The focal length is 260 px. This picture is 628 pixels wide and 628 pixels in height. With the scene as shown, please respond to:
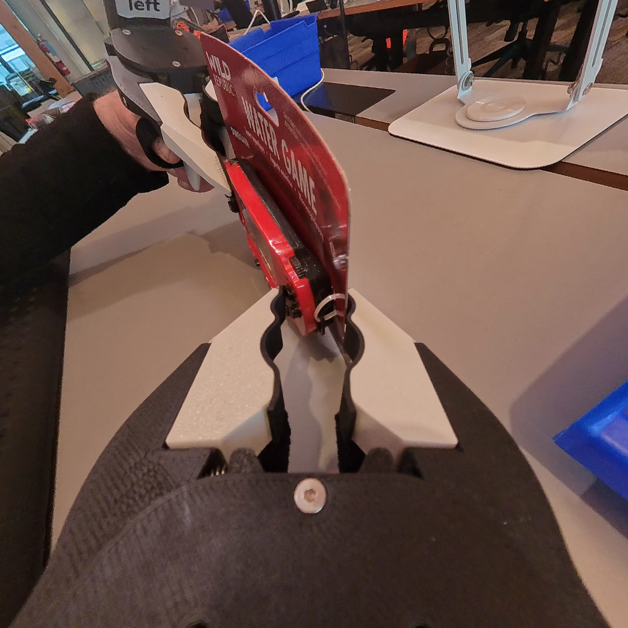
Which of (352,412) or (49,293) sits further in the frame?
(49,293)

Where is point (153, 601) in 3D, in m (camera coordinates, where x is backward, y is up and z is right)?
(-0.038, -0.041, -0.023)

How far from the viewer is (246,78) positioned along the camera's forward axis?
140 mm

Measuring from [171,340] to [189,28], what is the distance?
45.27 inches

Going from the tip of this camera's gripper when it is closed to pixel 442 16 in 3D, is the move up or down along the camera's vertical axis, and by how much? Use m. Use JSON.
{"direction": "up", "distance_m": 1.542}

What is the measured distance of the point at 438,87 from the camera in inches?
16.74

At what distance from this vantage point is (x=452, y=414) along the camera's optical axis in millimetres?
69

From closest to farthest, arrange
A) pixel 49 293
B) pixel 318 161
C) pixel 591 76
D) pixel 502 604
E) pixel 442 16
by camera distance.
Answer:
pixel 502 604, pixel 318 161, pixel 591 76, pixel 49 293, pixel 442 16

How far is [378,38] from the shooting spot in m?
2.159

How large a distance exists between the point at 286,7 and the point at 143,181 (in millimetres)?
3646

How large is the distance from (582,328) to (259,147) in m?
0.232

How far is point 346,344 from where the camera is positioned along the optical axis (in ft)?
0.364

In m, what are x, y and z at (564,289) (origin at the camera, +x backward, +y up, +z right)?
(-0.183, 0.017, 0.174)

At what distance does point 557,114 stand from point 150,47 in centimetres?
40.9

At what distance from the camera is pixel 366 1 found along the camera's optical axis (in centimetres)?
164.4

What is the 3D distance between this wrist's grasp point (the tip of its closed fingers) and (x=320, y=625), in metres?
0.130

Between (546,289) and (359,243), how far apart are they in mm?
153

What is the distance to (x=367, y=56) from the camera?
9.154 ft

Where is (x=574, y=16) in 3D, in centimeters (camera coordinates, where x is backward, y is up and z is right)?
(-221.0, 249.2, 218.7)

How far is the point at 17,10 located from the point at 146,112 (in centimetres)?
653.8

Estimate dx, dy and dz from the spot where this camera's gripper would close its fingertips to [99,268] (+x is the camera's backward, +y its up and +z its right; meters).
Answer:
(-0.229, 0.051, -0.311)

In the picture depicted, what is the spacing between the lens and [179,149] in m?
0.194

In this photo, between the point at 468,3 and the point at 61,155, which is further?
the point at 468,3

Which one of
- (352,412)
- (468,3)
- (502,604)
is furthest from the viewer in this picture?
(468,3)

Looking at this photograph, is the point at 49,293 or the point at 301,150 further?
the point at 49,293

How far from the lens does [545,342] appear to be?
16.7cm

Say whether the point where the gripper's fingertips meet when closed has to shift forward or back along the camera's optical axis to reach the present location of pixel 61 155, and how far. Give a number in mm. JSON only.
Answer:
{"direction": "forward", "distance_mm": 101}
